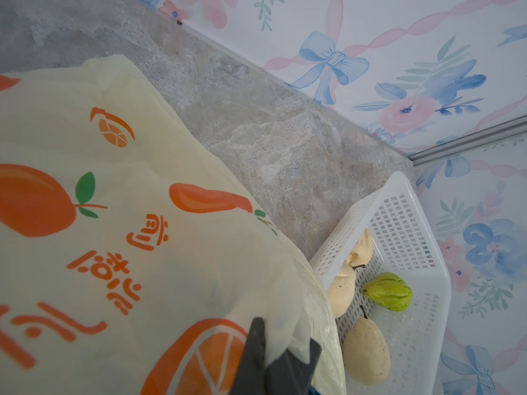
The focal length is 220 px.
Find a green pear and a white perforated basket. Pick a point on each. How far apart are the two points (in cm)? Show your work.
Green pear: pixel (389, 291), depth ≈ 41.9 cm
White perforated basket: pixel (397, 184), depth ≈ 40.7 cm
Offset in the image plane ≈ 18.9 cm
Depth offset = 41.9 - 40.7 = 1.2 cm
Distance = √(offset in the image plane² + depth offset²) = √(18.9² + 1.2²) = 18.9 cm
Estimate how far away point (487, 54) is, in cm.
38.1
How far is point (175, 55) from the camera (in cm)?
30.0
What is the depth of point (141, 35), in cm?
27.9
